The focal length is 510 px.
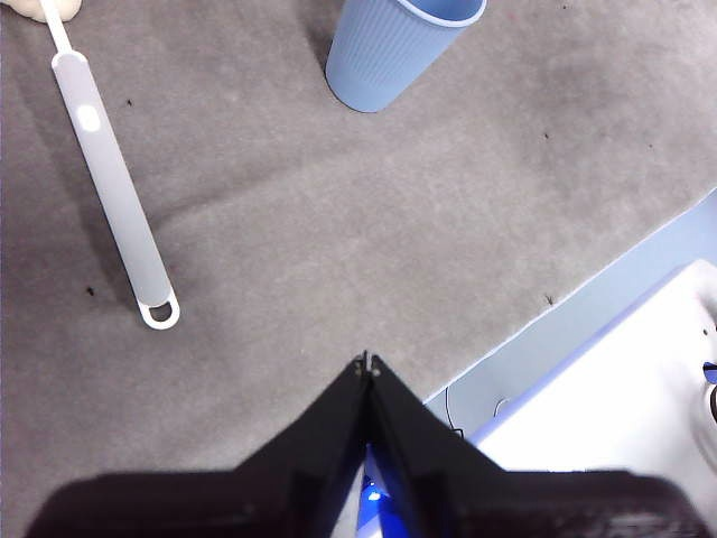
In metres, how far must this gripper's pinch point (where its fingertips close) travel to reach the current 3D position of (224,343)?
0.176

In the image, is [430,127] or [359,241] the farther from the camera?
[430,127]

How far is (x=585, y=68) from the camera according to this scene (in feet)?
1.746

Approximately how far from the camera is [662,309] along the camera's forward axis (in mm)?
459

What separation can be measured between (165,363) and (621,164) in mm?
451

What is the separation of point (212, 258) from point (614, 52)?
508mm

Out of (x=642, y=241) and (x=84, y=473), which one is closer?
(x=84, y=473)

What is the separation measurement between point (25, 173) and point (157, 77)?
0.102 m

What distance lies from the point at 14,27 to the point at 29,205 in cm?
11.8

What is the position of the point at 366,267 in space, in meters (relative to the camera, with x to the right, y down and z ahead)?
(0.000, -0.002, 0.344)

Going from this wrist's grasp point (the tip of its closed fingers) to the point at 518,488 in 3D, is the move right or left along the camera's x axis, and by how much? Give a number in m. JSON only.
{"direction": "right", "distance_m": 0.016}

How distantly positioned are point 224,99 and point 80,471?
237mm

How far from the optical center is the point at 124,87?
31.7 cm

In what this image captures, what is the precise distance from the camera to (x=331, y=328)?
318 millimetres

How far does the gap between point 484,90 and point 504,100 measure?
0.022 meters

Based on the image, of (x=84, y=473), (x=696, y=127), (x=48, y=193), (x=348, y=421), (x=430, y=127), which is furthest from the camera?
(x=696, y=127)

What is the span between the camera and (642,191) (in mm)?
501

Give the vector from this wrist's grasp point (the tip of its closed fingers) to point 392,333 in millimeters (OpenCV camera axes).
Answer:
(17, 15, 203)

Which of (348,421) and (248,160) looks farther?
(248,160)

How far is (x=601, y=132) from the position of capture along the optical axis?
0.505 meters

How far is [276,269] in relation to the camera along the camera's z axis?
31.7 centimetres

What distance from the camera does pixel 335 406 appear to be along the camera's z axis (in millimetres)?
101

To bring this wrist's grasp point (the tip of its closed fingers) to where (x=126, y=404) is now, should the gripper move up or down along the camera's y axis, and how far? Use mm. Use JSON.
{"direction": "down", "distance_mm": 41}

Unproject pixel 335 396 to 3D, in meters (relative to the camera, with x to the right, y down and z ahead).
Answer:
(-0.007, 0.026, 0.105)

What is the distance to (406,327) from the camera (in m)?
0.341

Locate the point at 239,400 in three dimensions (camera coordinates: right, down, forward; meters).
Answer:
(-0.071, 0.072, 0.282)

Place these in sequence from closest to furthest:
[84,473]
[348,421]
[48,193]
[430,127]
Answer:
[348,421] < [84,473] < [48,193] < [430,127]
